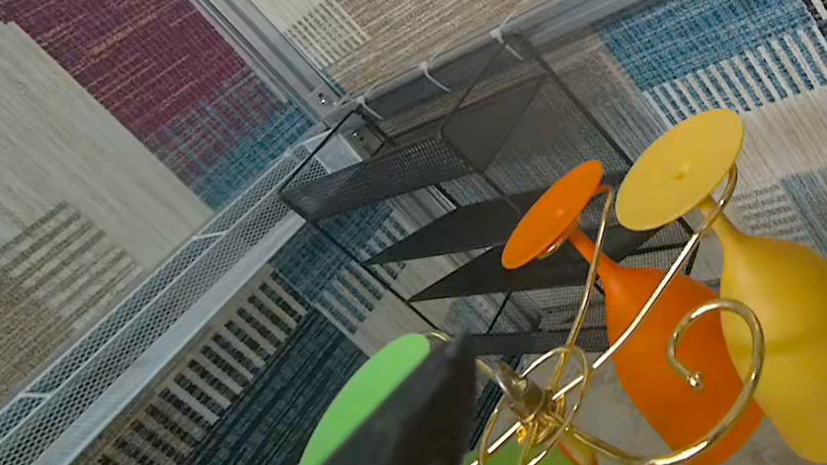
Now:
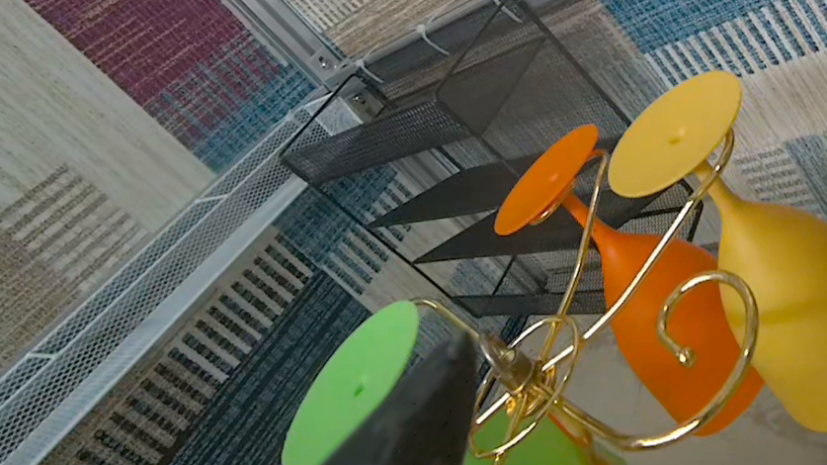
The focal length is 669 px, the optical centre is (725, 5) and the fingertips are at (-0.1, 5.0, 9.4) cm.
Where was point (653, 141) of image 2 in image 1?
[659, 176]
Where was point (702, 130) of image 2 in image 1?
[706, 165]
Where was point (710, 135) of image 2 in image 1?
[714, 170]
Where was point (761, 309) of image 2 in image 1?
[765, 336]
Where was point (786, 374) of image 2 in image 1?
[787, 405]
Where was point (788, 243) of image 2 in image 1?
[789, 275]
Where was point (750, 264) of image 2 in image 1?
[752, 296]
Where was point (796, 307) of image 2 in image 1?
[796, 338]
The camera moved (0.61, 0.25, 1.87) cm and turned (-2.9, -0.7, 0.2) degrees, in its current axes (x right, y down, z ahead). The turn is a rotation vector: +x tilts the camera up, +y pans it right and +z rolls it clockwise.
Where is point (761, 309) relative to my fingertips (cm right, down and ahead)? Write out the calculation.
In image 1: (765, 336)
Lens distortion: small, but non-square pixels can throw off triangulation
Depth by eye ~ 32.6 cm
Right of the camera ~ 1.7 cm
Down from the camera ~ 13.9 cm
From the fingertips = (right, down, depth) - fingertips = (1.7, 13.9, 32.6) - (-0.1, 5.0, 9.4) = (1.8, 8.9, 23.2) cm
Would the fingertips close on that exact spot? no
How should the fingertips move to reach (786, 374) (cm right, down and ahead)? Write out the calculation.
In image 1: (787, 405)
Lens distortion: small, but non-square pixels can throw off triangulation
Depth by eye ~ 33.2 cm
Right of the camera ~ 3.0 cm
Down from the camera ~ 17.2 cm
From the fingertips = (right, down, depth) - fingertips = (3.0, 17.2, 33.2) - (-0.1, 5.0, 9.4) = (3.1, 12.2, 23.8) cm
Would the fingertips close on that exact spot? no
